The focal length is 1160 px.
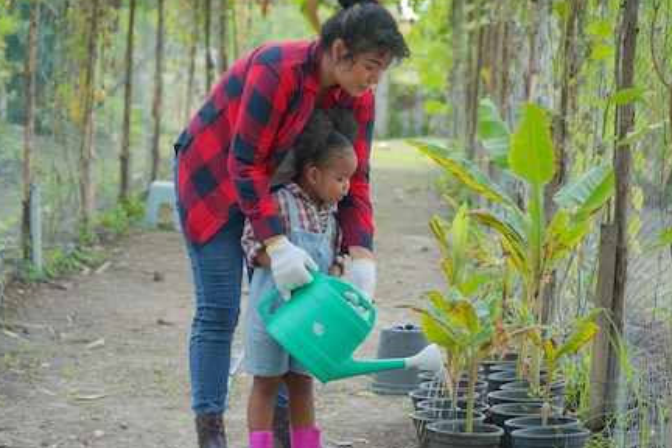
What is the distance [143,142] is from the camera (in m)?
19.4

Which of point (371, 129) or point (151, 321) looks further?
point (151, 321)

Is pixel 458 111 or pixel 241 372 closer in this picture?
pixel 241 372

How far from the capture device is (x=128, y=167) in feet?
36.6

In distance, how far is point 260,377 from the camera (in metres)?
3.86

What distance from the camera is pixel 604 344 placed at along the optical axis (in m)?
4.04

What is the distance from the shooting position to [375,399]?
534cm

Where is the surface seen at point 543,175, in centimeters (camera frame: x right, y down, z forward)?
(68, -16, 378)

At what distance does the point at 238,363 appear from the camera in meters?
5.35

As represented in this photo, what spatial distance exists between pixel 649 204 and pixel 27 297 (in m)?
4.56

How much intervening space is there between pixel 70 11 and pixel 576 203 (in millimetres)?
6030

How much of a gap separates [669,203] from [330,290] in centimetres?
112

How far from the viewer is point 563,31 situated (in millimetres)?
4846

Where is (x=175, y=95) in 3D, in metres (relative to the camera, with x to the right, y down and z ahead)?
(-2.66, -2.12, 19.24)

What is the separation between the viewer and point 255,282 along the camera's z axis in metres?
3.89

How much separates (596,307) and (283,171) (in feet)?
3.84

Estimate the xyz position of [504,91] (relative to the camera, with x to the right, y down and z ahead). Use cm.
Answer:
(146, -115, 998)

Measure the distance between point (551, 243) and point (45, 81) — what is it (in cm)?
537

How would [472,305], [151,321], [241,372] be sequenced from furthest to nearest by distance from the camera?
[151,321] > [241,372] > [472,305]

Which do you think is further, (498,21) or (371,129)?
(498,21)

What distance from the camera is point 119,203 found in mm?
11090

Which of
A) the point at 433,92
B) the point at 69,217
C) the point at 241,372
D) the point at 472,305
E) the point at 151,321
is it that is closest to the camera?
the point at 472,305

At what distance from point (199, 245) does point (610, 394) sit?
1.52m
